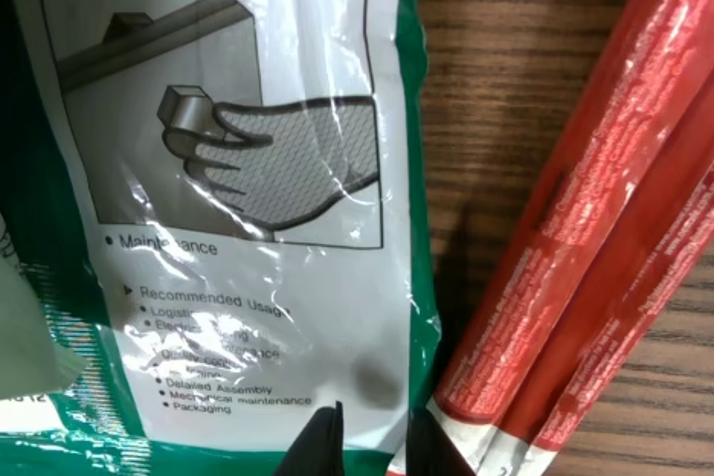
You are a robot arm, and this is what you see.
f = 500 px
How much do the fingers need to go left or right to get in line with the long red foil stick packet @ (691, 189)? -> 1.9 in right to line up with the long red foil stick packet @ (691, 189).
